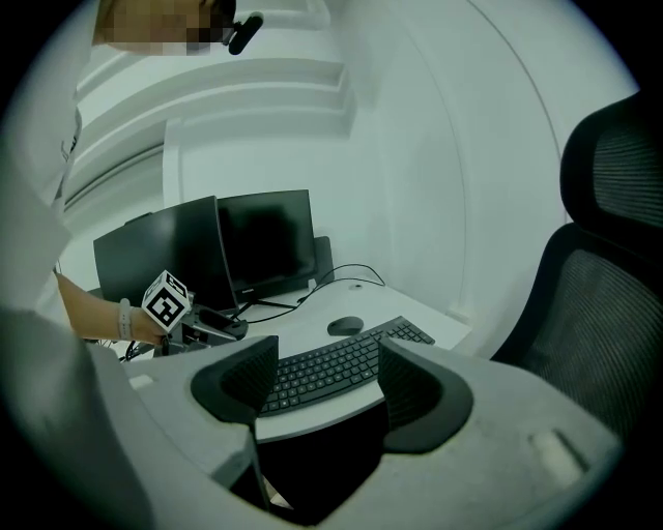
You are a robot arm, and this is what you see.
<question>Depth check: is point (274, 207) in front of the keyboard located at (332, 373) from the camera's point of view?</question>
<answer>no</answer>
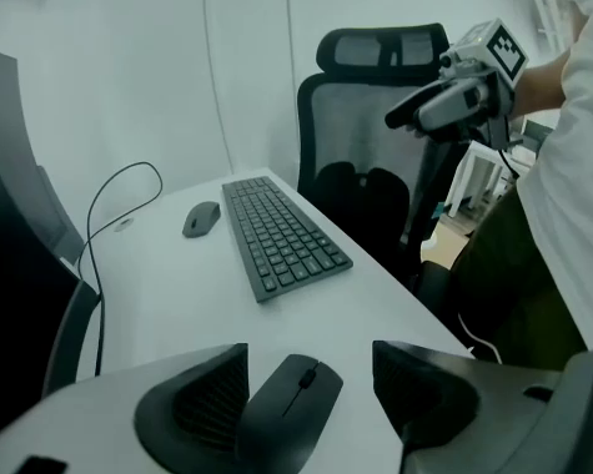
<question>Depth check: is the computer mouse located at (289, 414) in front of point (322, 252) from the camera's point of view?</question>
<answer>yes</answer>
